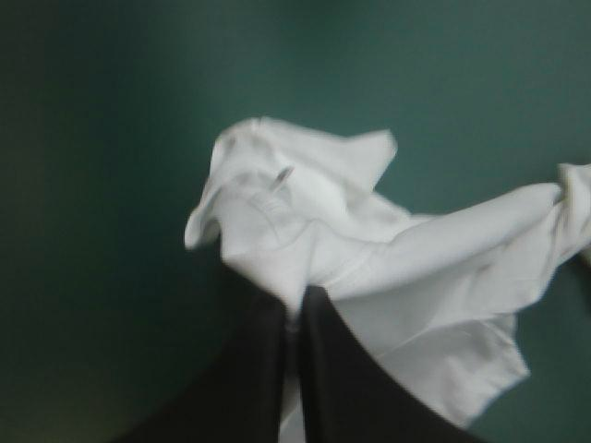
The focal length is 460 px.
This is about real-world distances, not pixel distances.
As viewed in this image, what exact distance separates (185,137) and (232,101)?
55 millimetres

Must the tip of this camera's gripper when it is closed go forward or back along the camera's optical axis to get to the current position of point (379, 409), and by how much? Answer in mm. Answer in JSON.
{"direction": "back", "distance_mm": 54}

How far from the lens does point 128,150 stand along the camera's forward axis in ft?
1.335

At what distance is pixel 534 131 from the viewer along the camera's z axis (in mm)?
433

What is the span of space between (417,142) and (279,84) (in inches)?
5.53

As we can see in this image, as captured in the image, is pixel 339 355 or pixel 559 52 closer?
pixel 339 355

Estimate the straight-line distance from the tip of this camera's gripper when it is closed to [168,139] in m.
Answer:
0.325

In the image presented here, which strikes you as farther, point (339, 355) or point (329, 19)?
point (329, 19)

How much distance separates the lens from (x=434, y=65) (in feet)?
1.467

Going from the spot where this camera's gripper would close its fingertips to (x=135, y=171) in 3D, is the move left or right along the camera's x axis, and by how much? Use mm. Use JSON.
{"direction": "left", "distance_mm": 139}

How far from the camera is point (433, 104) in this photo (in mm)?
436

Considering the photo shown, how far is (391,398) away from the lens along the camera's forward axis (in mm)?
70

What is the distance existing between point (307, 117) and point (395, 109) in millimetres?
84

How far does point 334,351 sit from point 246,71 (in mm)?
383

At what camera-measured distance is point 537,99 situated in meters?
0.444

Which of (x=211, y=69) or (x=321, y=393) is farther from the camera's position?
(x=211, y=69)

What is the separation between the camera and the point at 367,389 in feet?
0.238

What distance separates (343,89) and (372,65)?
0.129 ft

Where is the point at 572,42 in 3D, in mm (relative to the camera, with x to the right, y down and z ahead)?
(281, -156, 462)

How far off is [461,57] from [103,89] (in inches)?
13.43

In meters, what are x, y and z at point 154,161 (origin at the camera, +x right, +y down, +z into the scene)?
(-0.122, -0.033, 0.406)

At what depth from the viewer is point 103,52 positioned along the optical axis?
42.9 cm

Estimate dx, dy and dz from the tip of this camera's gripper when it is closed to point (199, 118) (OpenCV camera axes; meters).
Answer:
(-0.087, -0.105, 0.300)

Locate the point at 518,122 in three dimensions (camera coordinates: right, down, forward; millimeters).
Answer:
(214, -73, 436)

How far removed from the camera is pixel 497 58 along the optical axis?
1.485 feet
